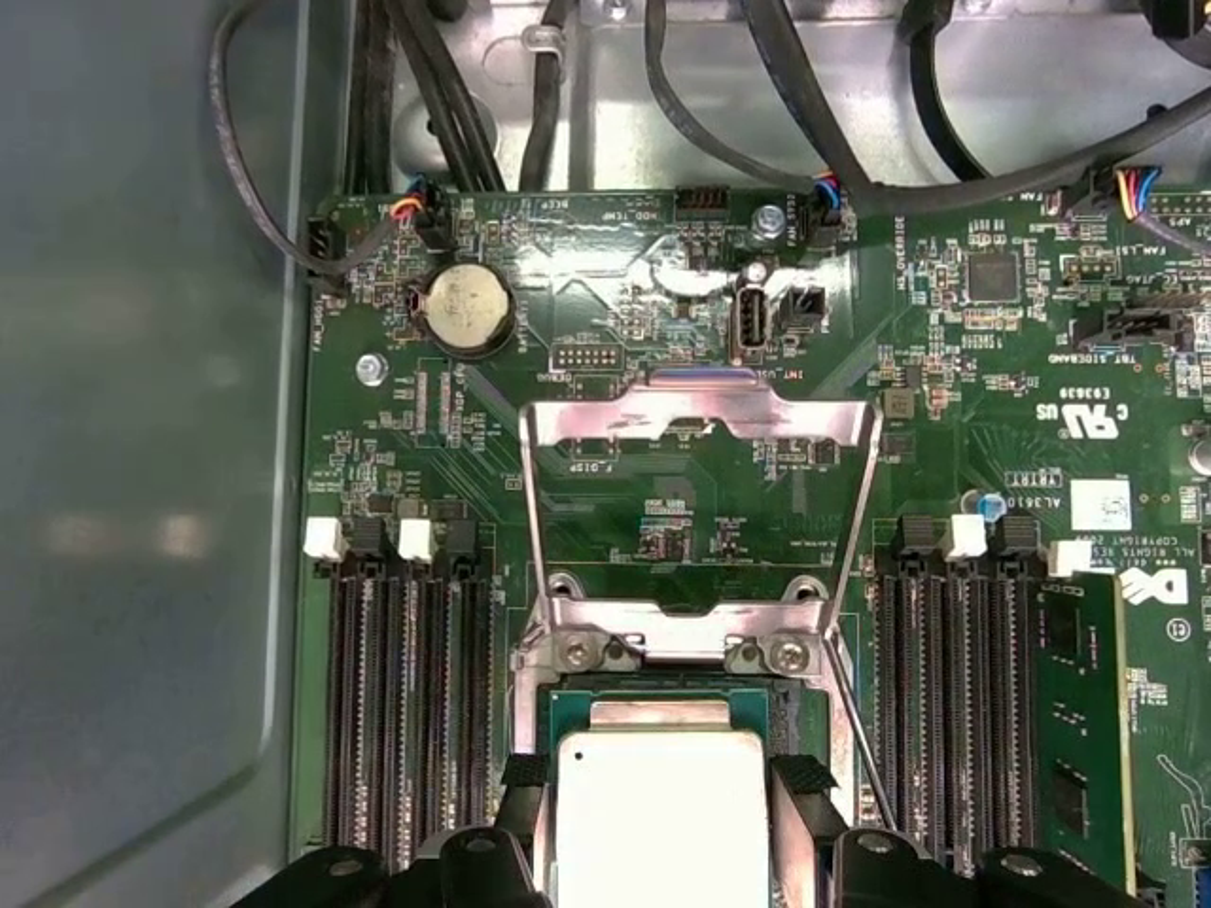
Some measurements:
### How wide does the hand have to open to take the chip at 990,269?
0.011 m

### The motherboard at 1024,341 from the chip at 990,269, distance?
0.018 m

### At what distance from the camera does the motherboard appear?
0.172 m

